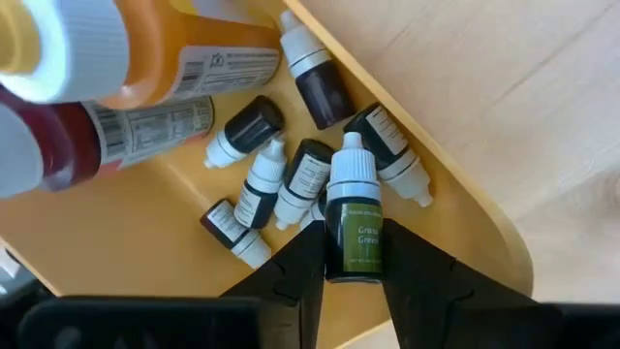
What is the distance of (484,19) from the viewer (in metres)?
0.117

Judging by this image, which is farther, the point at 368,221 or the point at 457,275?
the point at 368,221

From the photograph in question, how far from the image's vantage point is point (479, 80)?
0.124m

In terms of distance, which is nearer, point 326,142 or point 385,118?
point 385,118

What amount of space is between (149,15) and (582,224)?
173mm

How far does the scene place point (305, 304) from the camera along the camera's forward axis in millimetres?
62

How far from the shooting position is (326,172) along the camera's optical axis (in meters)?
0.138

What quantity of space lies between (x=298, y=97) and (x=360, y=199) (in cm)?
7.1

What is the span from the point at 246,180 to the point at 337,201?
2.75 inches

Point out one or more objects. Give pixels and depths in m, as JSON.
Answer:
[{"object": "larger orange bottle", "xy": [203, 53], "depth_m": 0.091}, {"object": "dark red bottle", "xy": [116, 136], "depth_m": 0.112}, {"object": "small dark dropper bottle", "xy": [353, 221], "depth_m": 0.093}]

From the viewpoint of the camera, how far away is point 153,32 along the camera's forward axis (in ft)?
0.244

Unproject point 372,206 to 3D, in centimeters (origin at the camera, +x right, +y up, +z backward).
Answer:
(1.8, -0.9, -9.6)

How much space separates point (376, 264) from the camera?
90 mm

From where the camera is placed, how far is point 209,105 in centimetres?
15.9

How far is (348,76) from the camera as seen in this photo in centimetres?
13.5

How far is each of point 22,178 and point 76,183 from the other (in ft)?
0.056

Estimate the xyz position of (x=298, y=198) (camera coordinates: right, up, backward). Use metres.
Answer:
(-0.006, -0.009, -0.145)

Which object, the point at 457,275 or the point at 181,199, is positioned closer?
the point at 457,275
